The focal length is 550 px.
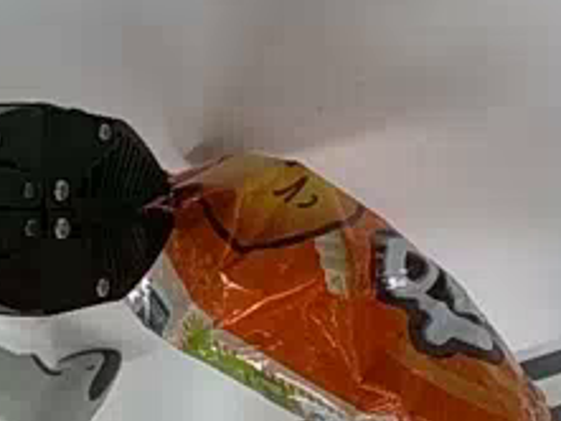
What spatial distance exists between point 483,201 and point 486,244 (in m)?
0.052

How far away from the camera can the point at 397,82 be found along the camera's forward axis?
10.38 inches

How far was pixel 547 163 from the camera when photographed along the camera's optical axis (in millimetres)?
312

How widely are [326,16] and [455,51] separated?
6.4 cm

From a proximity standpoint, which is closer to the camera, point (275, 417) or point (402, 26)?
point (402, 26)

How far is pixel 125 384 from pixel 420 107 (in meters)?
0.404

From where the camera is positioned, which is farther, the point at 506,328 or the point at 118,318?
the point at 506,328

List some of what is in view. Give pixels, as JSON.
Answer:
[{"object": "orange bag", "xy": [343, 310]}]

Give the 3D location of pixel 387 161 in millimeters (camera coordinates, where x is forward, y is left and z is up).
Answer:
(309, -61, 28)

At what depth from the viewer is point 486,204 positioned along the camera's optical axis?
34.2 cm

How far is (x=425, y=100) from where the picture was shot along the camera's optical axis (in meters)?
0.272

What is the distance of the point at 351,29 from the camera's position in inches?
9.44

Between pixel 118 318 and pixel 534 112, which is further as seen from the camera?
pixel 118 318

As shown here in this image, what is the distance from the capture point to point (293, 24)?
241 millimetres

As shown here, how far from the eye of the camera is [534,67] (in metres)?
0.256

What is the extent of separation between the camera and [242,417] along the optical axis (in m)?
0.637

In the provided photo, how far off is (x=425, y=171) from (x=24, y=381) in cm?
32.3

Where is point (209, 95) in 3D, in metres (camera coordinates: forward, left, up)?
(0.278, 0.034, 0.057)
